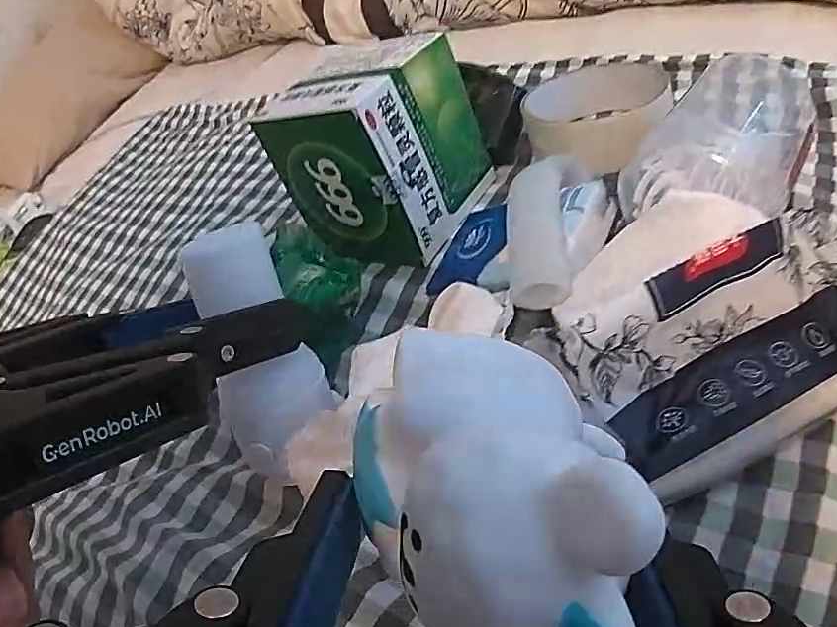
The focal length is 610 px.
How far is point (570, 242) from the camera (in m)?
0.219
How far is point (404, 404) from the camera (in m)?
0.098
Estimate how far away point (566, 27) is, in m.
0.454
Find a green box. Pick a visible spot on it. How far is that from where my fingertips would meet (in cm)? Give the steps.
Where the fingertips would meet: pixel (486, 499), depth ≈ 12.9 cm
Green box: pixel (375, 145), depth ≈ 24.7 cm
Forward = object depth − fingertip depth = 24.7 − 12.9 = 11.8 cm
Right of the fingertips ≈ -4.6 cm
Down from the fingertips ≈ -11.4 cm
Distance = √(forward² + right² + down²) = √(11.8² + (-4.6)² + (-11.4)²) = 17.0 cm
